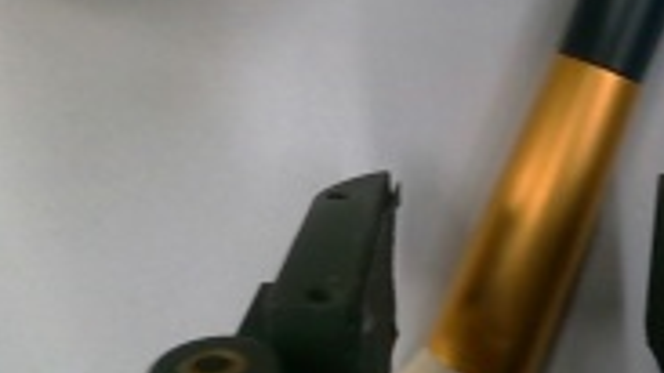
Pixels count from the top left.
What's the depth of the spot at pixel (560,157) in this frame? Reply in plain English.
Its depth is about 108 millimetres.
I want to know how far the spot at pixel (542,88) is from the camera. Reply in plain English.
It's roughly 111 millimetres from the lens.
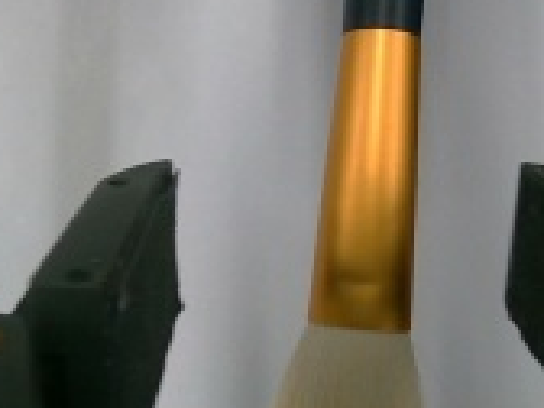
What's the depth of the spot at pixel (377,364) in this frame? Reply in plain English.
Its depth is about 111 millimetres.
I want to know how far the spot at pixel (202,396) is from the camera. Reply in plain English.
It's roughly 192 millimetres from the lens.
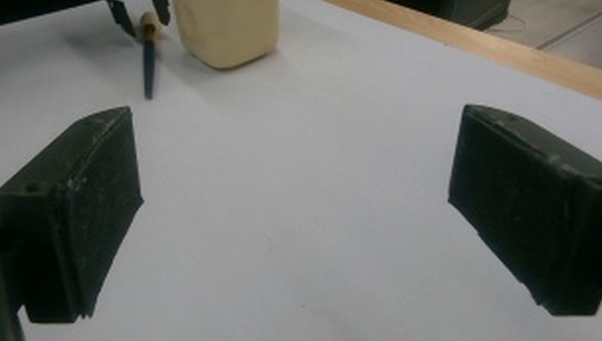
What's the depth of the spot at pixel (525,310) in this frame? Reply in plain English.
Its depth is about 223 millimetres.
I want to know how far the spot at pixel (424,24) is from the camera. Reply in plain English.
It's roughly 526 millimetres from the lens.
